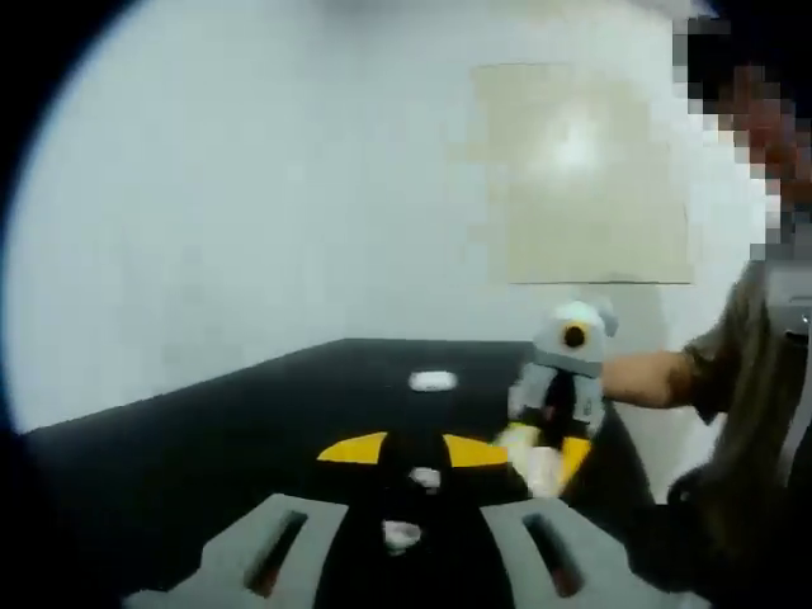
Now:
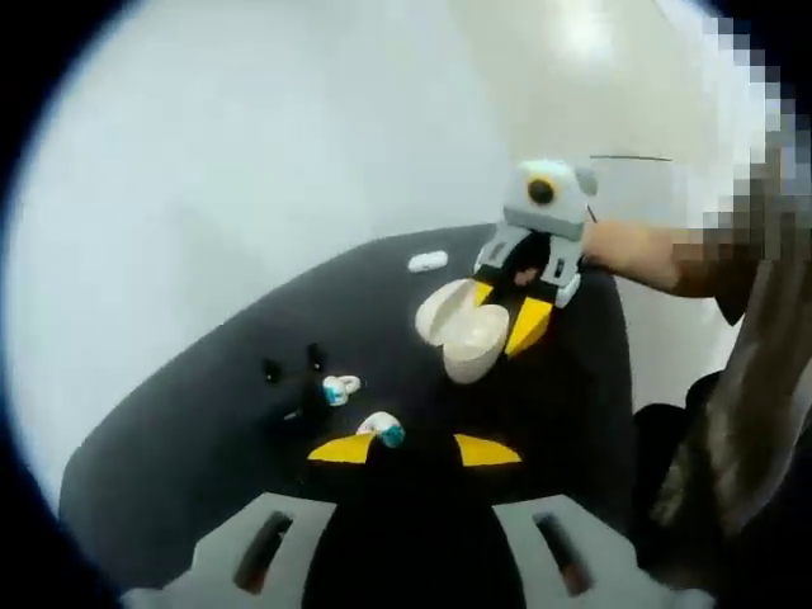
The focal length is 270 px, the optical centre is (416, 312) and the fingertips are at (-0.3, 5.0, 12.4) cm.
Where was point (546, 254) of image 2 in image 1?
[573, 393]
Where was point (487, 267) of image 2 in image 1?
[528, 407]
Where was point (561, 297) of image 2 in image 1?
[589, 432]
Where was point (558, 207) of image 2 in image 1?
[586, 349]
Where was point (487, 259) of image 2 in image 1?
[524, 399]
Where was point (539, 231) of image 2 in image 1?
[566, 371]
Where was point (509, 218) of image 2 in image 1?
[540, 360]
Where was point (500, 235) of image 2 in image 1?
[530, 374]
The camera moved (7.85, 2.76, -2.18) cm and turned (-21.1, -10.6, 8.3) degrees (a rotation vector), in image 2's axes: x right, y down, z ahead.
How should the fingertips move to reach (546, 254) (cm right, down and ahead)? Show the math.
Match in image 1: (573, 393)
Lens distortion: too large to triangulate
Depth ≈ 23.3 cm
Right of the camera ≈ 12.5 cm
Down from the camera ≈ -5.6 cm
Offset = (right, down, depth) − fingertips = (12.5, -5.6, 23.3) − (-0.3, 5.0, 12.4) = (12.8, -10.6, 10.9) cm
Between the fingers? no
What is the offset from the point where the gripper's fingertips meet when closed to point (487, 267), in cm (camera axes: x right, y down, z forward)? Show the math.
Match in image 1: (528, 407)
Lens distortion: too large to triangulate
Depth ≈ 21.9 cm
Right of the camera ≈ 6.0 cm
Down from the camera ≈ -3.9 cm
Offset = (right, down, depth) − fingertips = (6.0, -3.9, 21.9) − (-0.3, 5.0, 12.4) = (6.3, -8.9, 9.5) cm
Between the fingers? no
